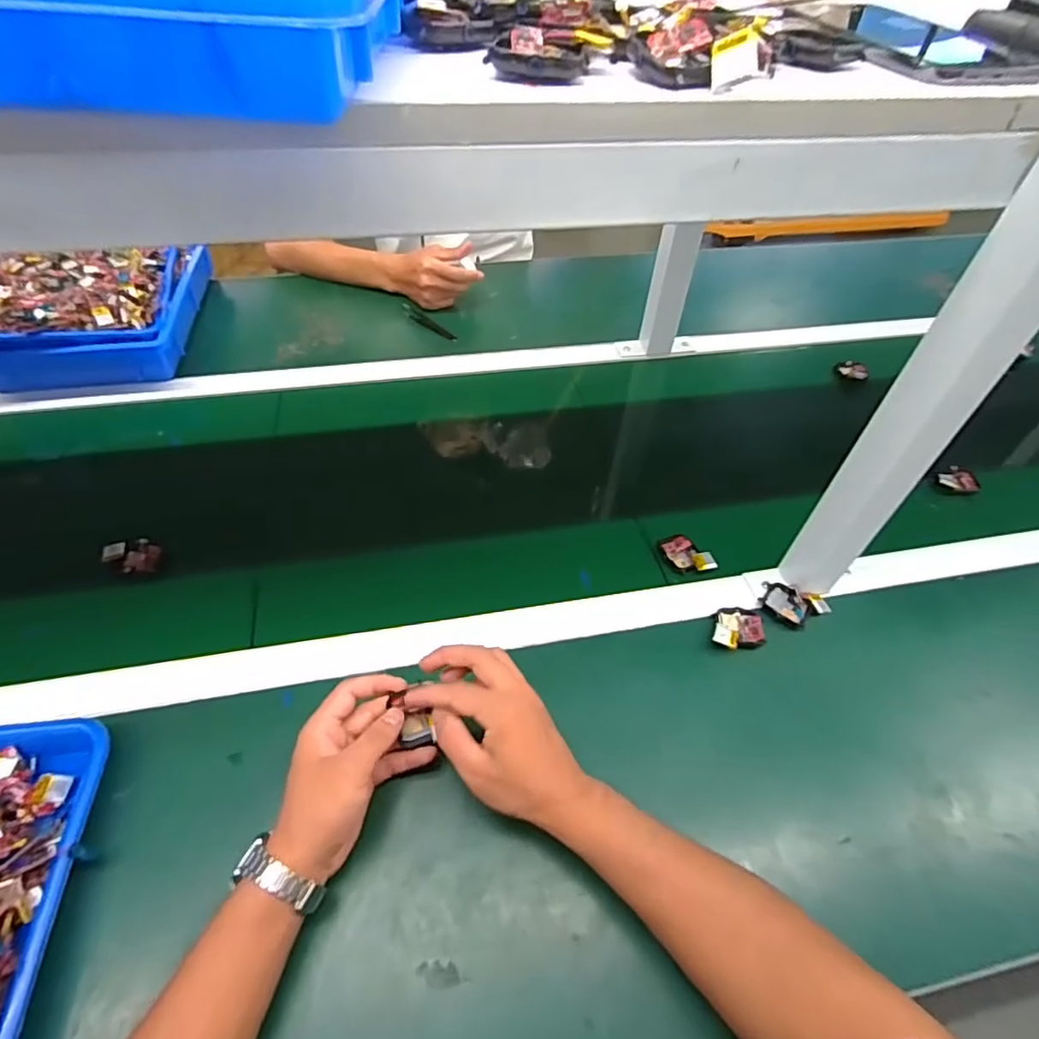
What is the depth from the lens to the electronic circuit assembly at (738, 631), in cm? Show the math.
Edge pixels: (712, 629), (765, 630)
True span parallel to the image plane ~ 5.1 cm
Apparent span = sqrt((765 - 712)**2 + (630 - 629)**2) = 53 px
Focal length ~ 580 px
Depth = focal length * true span / apparent span = 580 * 5.1 / 53 = 55.8 cm
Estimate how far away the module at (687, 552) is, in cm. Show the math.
Edge pixels: (662, 540), (707, 571)
True span parallel to the image plane ~ 6.0 cm
Apparent span = sqrt((707 - 662)**2 + (571 - 540)**2) = 55 px
Depth = focal length * true span / apparent span = 580 * 6.0 / 55 = 63.3 cm
